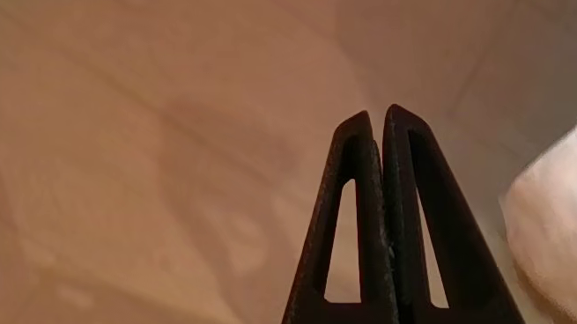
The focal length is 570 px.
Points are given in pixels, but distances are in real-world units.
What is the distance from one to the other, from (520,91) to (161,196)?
0.483 m

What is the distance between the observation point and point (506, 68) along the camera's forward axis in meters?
0.741

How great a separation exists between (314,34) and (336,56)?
0.131 ft

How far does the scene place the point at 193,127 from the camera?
711mm

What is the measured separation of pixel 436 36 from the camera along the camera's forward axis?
2.428 feet

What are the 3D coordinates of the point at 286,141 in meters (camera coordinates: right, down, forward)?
(0.001, -0.027, 0.716)

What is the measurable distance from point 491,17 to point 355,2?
0.615ft

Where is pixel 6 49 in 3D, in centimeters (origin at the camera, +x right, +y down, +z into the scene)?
(-33.3, -13.5, 70.2)

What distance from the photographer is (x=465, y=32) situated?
74.3 cm

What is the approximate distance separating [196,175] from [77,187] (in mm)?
139

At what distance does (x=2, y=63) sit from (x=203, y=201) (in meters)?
0.288

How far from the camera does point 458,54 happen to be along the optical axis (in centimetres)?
73.9

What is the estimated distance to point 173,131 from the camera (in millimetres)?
709

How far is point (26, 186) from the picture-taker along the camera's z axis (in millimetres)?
695

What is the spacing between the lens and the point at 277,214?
2.322 feet

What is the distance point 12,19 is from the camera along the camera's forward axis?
0.704 meters

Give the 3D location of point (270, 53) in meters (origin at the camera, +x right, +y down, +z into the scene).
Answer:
(-0.021, -0.138, 0.723)

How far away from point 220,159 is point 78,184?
0.170 m
